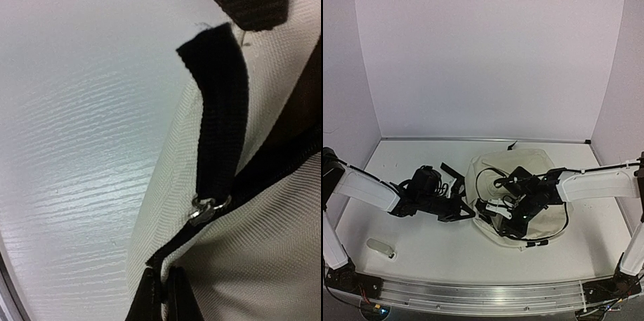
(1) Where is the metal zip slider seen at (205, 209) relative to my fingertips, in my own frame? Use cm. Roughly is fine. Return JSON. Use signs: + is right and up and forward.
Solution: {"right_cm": 1, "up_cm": 2, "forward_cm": 2}
